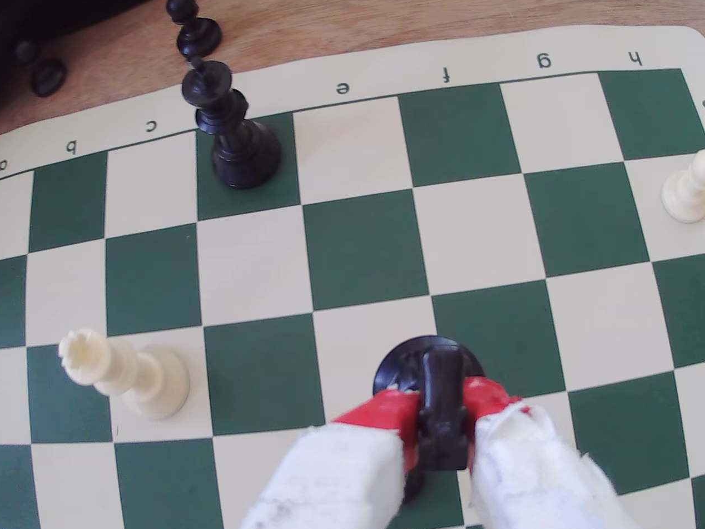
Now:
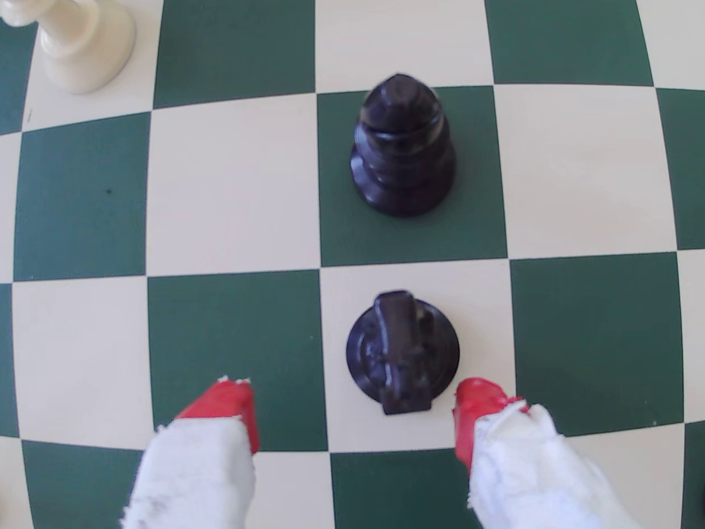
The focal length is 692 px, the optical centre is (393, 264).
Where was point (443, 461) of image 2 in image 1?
out of view
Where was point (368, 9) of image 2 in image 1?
[355, 361]
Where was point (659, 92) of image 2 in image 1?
[570, 396]
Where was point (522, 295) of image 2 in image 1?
out of view
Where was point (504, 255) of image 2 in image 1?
[460, 527]
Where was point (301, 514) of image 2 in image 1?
out of view
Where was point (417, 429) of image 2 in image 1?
out of view
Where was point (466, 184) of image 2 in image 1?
[432, 485]
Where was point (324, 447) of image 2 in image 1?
out of view
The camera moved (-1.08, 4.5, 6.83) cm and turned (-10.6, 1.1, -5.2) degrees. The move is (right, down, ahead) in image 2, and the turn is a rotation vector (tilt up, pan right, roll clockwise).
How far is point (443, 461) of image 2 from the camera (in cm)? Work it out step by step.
Same point in image 1: out of view, so can't triangulate
Depth ~ 12.9 cm
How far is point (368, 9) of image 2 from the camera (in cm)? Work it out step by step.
Same point in image 1: (355, 361)
Lens distortion: too large to triangulate
Depth ~ 14.0 cm
